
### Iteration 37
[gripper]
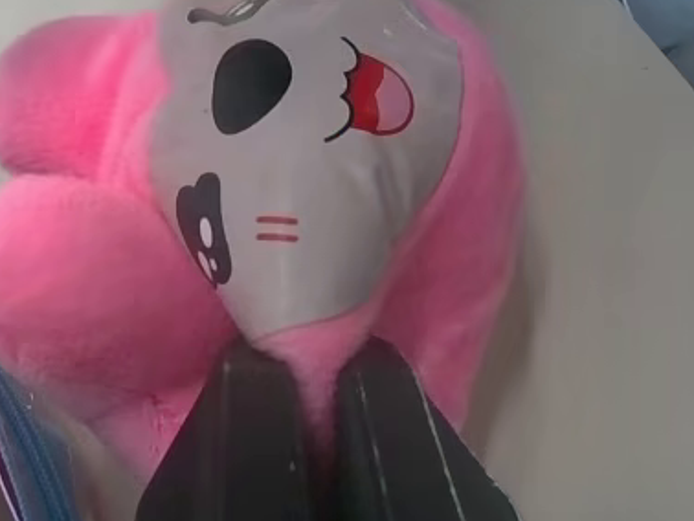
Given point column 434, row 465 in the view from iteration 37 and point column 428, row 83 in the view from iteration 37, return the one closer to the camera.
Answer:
point column 434, row 465 in the view from iteration 37
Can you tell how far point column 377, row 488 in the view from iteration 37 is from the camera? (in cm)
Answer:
6.4 cm

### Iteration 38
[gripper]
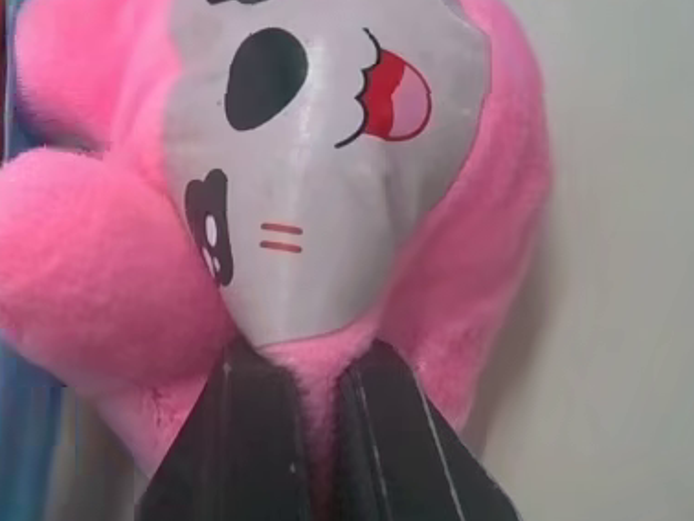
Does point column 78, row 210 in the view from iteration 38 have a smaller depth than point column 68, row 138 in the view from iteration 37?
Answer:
yes
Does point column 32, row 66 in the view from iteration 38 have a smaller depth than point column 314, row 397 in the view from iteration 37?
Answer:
no
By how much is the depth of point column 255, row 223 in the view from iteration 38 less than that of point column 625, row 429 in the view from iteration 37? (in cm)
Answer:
4.4 cm
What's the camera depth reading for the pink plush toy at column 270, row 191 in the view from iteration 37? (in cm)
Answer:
9.0 cm
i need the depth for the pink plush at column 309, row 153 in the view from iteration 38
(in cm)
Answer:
8.9 cm
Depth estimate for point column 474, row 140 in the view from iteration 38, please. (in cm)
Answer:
10.1 cm
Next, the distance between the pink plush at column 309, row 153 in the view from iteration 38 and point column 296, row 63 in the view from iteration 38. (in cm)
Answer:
1.5 cm
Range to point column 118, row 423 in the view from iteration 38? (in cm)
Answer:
9.8 cm
